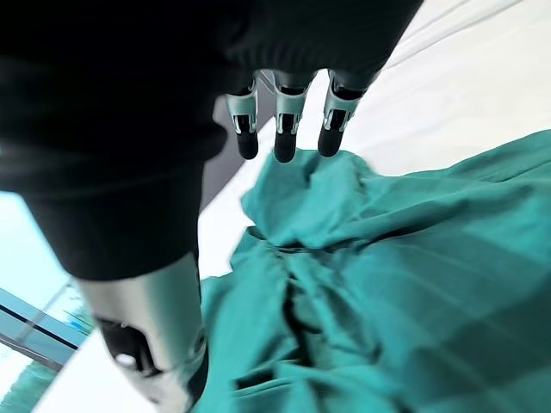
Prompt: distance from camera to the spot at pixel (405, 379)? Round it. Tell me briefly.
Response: 0.12 meters or so.

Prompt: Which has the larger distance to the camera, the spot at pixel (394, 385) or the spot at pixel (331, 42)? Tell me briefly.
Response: The spot at pixel (394, 385), I'd say.

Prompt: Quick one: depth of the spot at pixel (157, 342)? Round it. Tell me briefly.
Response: Close to 0.07 meters.

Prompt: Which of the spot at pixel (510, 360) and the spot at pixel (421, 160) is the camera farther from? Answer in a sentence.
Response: The more distant is the spot at pixel (421, 160).

